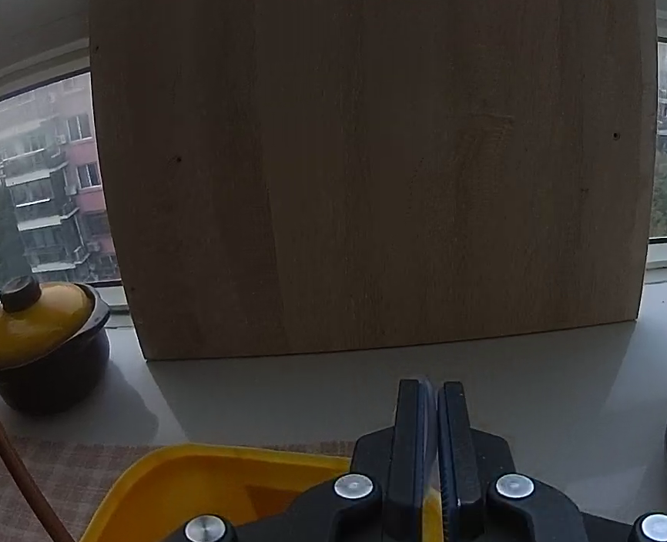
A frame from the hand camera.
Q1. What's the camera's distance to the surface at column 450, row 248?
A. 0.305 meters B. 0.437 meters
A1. B

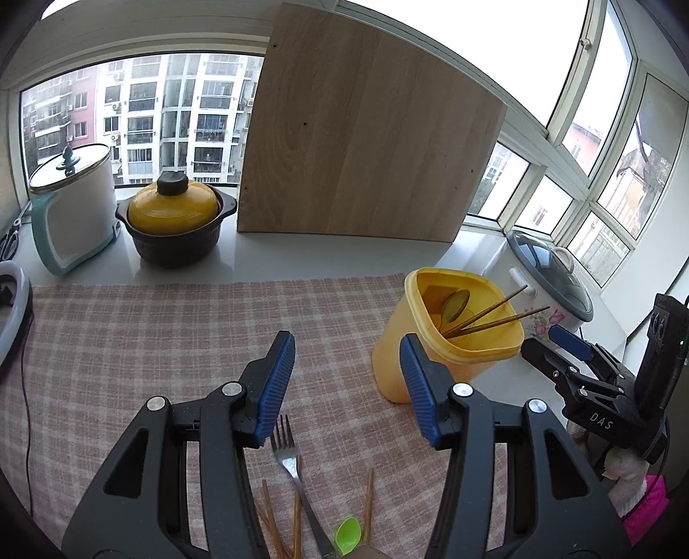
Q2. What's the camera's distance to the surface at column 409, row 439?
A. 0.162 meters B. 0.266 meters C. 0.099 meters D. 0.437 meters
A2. B

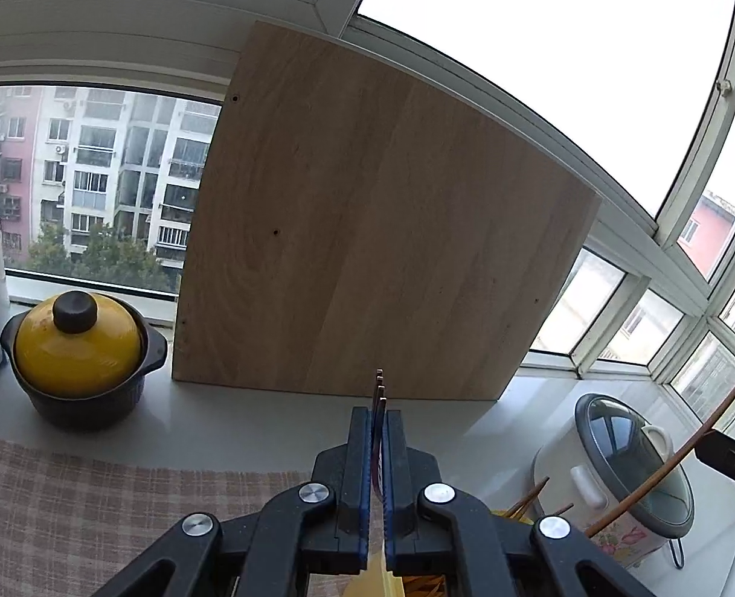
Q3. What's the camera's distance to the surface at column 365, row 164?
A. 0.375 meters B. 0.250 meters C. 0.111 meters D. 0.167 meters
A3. A

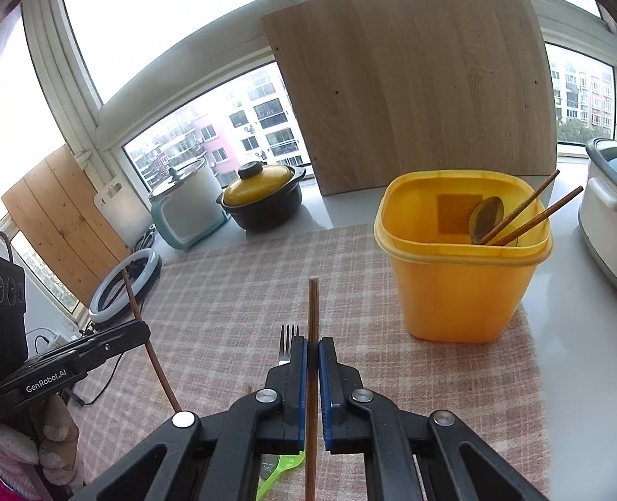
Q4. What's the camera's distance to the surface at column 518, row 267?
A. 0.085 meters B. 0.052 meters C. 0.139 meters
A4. C

